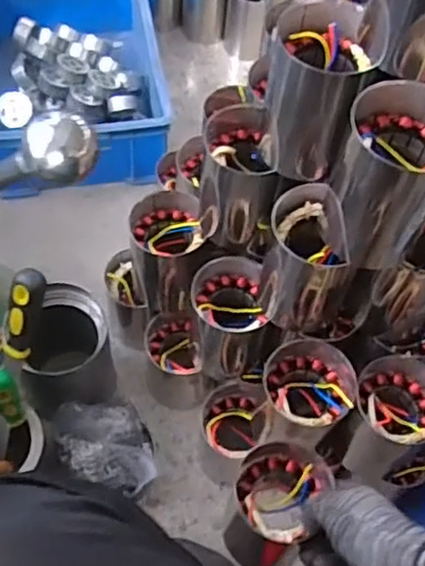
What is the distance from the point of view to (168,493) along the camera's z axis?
85.5 centimetres

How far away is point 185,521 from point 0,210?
0.530m

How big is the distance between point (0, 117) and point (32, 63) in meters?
0.100

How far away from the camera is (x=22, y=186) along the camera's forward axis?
3.405 feet

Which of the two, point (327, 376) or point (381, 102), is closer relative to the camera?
point (381, 102)

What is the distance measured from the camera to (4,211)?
1.002m

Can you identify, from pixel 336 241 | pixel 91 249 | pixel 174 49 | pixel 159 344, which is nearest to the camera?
pixel 336 241

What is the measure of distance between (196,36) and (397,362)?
0.844 meters

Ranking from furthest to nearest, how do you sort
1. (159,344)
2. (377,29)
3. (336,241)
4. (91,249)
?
(91,249) > (159,344) > (336,241) > (377,29)

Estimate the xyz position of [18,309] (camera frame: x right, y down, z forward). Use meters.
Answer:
(-0.191, 0.026, 0.646)

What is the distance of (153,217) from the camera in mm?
786

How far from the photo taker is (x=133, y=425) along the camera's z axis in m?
0.818

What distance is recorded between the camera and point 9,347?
680 mm

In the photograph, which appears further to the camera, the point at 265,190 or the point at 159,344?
the point at 159,344

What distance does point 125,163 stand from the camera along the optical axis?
3.489 feet

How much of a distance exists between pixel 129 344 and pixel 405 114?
52.9 cm

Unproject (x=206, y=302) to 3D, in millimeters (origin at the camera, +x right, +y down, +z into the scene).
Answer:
(-6, 21, 729)

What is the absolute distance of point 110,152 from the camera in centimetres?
103.6

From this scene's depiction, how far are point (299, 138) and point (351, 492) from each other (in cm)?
31.6

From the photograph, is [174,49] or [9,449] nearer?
[9,449]

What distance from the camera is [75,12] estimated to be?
4.011 ft

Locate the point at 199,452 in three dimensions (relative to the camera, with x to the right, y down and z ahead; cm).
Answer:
(-1.7, 22.3, 86.1)

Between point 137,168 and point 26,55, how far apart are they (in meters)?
0.243
